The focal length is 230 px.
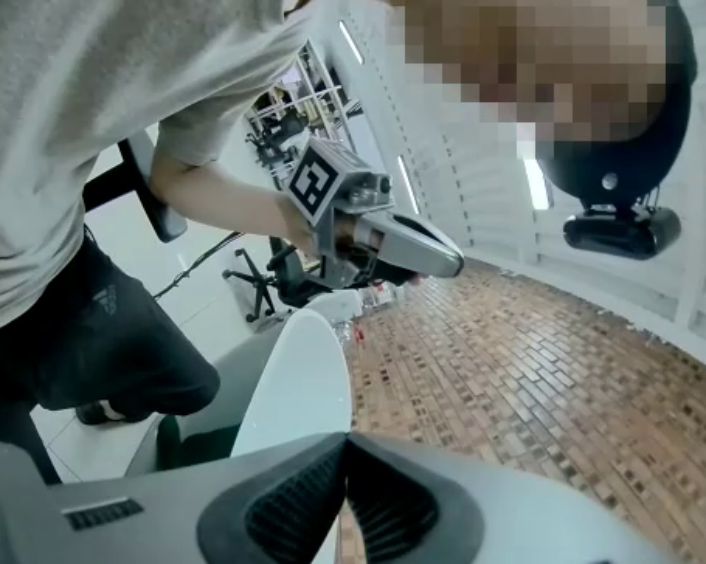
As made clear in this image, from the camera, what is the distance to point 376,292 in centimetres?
228.1

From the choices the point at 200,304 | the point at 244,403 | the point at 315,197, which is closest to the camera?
the point at 315,197

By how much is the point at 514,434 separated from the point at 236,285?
189.6cm

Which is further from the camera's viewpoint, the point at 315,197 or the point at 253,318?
the point at 253,318

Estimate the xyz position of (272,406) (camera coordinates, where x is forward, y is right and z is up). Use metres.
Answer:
(0.554, -0.219, -0.335)

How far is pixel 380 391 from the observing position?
1249 mm

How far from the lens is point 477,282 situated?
218.1cm

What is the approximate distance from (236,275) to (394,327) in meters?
1.312

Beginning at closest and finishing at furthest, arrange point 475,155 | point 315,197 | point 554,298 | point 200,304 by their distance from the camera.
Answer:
1. point 315,197
2. point 200,304
3. point 554,298
4. point 475,155

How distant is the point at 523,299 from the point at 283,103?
5.452m

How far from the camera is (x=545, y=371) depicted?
0.935 meters

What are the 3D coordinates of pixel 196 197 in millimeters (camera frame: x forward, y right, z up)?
(307, -231, 134)

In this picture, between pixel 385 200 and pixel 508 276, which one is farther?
pixel 508 276

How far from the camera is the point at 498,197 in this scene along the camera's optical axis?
257.0 centimetres

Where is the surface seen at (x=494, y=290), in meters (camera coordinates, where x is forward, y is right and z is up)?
(1.908, 1.241, -0.047)

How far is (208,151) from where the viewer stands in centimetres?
29.0

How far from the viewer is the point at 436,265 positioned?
216 mm

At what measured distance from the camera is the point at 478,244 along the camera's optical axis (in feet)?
11.087

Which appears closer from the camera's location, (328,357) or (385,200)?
(385,200)

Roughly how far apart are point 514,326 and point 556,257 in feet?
4.026

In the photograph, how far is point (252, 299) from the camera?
71.36 inches

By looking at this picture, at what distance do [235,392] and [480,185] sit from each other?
344.3 centimetres

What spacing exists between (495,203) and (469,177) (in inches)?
24.21
